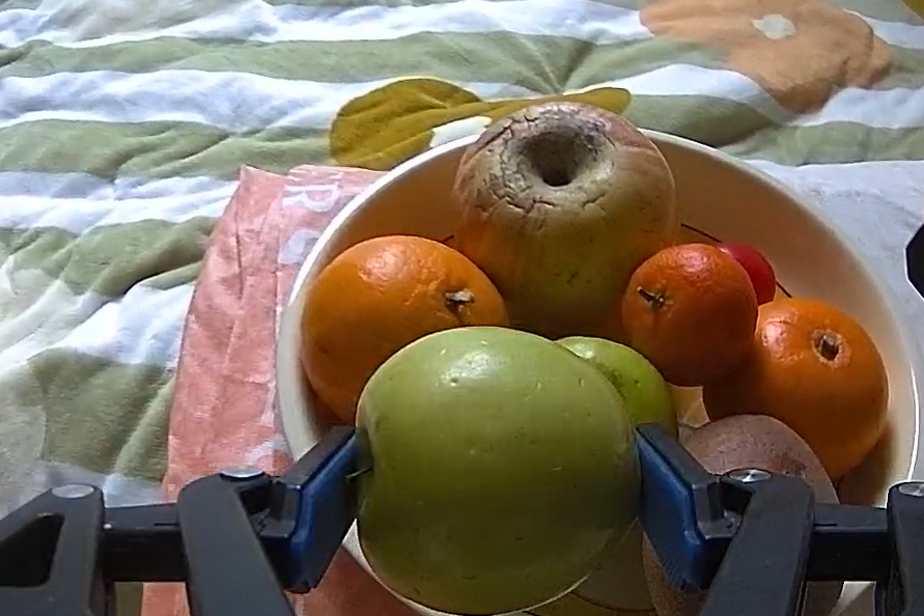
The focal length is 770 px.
(1) Say someone nudges the kiwi straight toward the middle of the picture. Would it slide left or right?
Solution: left
(2) Which way should the camera pan to push the kiwi further from the centre of the view, left or right?
Solution: left
